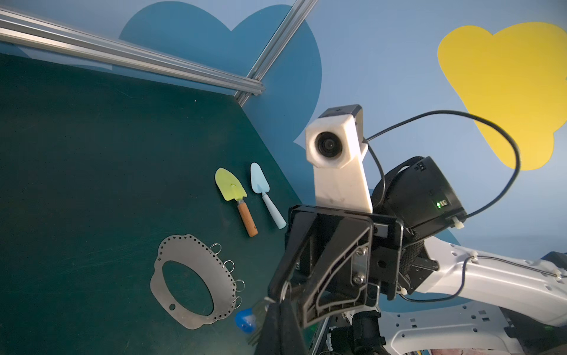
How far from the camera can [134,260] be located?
30.6 cm

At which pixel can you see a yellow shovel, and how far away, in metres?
[229,187], 0.497 metres

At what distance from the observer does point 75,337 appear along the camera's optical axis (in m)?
0.23

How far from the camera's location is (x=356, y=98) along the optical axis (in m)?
0.60

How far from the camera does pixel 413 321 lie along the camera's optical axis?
392mm

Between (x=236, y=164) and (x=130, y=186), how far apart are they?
269mm

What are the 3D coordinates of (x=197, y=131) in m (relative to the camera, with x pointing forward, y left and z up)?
(0.524, 0.217, 0.158)

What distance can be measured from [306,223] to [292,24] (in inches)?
26.44

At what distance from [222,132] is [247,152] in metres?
0.09

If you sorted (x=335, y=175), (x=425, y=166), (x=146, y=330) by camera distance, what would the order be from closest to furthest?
1. (x=335, y=175)
2. (x=425, y=166)
3. (x=146, y=330)

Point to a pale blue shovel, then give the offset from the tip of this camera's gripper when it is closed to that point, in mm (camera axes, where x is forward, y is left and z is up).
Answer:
(260, 185), offset (488, 55, 78)

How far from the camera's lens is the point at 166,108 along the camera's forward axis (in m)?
0.49

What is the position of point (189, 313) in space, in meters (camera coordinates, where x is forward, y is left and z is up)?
(0.323, 0.146, -0.177)

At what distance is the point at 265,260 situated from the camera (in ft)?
1.58

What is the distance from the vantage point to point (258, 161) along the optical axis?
2.143 ft

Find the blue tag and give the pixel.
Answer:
[244,320]

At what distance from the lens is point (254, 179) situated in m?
0.57

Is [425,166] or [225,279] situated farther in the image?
[225,279]

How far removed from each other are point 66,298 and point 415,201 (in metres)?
0.41

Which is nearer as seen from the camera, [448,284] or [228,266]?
[448,284]
